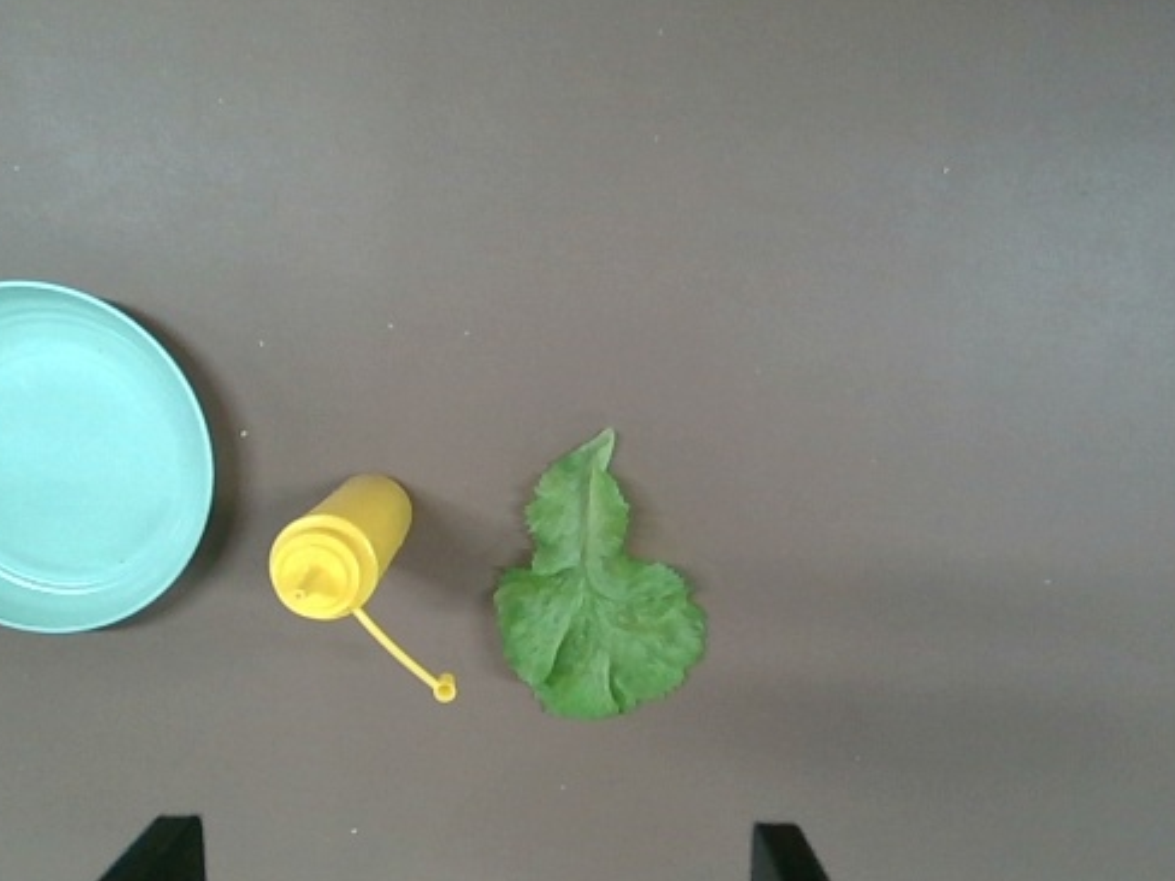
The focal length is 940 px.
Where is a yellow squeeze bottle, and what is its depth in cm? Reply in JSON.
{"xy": [331, 559], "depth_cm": 39.6}
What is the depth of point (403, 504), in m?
0.524
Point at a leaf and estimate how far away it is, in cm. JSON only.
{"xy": [603, 627], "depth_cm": 54.4}
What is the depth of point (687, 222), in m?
0.513
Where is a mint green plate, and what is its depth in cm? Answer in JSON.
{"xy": [37, 439], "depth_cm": 53.5}
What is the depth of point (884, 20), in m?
0.493
